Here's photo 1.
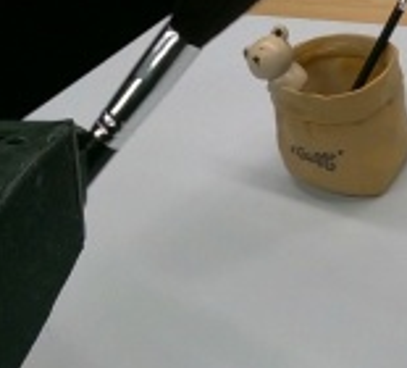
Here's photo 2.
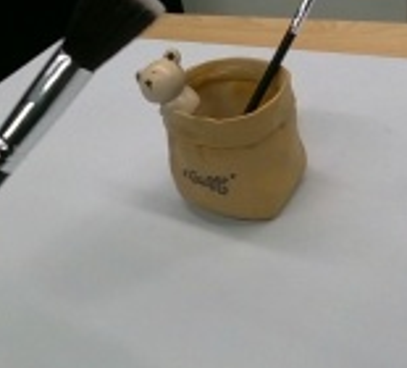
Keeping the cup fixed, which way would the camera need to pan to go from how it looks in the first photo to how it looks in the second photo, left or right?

right

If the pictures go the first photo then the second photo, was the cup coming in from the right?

yes

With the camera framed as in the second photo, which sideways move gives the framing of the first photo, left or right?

left

